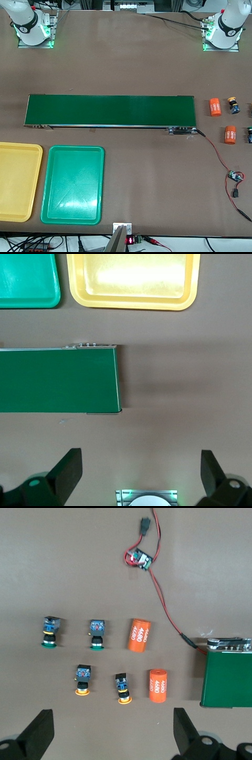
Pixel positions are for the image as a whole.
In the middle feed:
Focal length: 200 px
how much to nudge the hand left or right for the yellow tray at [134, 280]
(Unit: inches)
1.4 inches to the left

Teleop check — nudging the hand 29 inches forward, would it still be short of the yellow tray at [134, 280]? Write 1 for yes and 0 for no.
0

